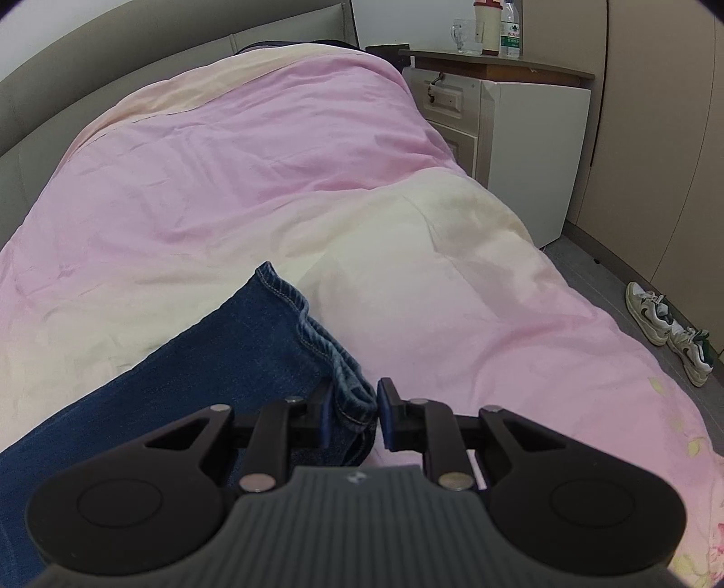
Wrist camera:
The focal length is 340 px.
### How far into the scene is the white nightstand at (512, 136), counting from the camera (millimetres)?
806 mm

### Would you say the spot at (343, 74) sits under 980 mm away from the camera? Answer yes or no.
yes

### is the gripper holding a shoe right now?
No, it isn't.

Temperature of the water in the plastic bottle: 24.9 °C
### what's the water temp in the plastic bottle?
24.9 °C

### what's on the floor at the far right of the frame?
A pair of sneakers

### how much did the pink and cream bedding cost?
Can't tell from the photo.

